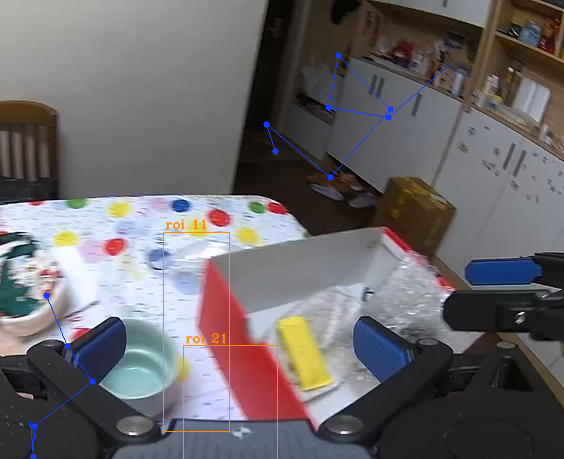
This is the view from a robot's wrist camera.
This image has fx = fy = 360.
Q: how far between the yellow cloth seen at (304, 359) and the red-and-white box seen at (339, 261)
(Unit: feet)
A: around 0.5ft
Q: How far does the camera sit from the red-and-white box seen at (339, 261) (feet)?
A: around 1.6ft
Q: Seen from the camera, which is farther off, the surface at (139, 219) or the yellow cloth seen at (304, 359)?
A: the surface at (139, 219)
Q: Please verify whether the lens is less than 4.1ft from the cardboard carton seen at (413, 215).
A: no
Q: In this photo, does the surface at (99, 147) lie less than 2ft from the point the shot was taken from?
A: no
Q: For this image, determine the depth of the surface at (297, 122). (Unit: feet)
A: around 9.9ft
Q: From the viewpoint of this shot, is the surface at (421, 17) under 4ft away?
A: no
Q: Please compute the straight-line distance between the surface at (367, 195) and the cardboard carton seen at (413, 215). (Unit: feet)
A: around 2.6ft
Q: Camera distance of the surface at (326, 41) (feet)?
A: around 9.2ft
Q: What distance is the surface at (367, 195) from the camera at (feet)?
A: around 8.4ft
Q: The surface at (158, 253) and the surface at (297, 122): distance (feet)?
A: around 8.9ft
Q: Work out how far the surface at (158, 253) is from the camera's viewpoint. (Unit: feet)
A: around 1.6ft
